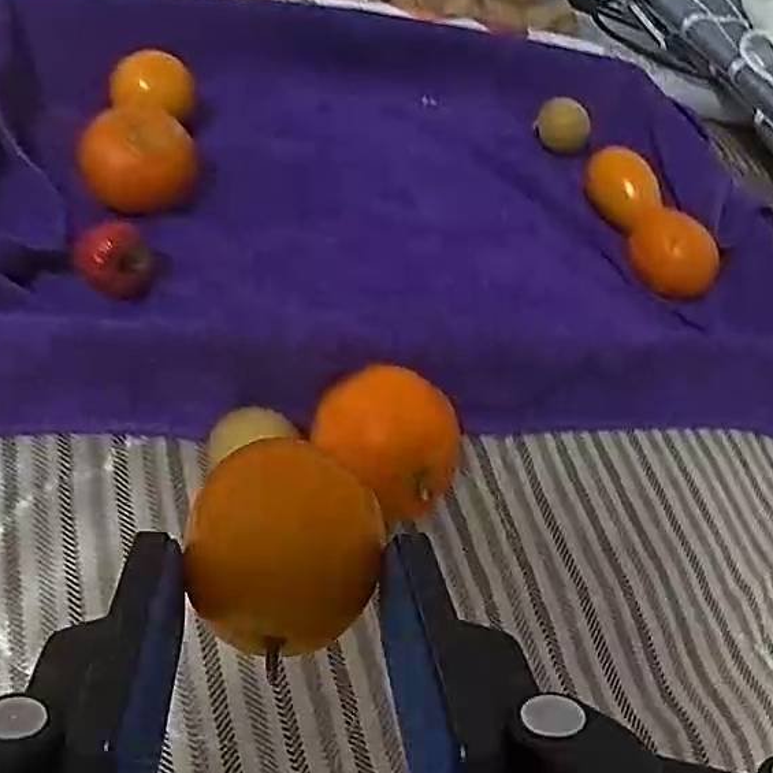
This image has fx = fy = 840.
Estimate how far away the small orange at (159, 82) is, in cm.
32.4
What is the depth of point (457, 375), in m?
0.238
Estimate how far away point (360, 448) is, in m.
0.210
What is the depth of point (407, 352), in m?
0.229
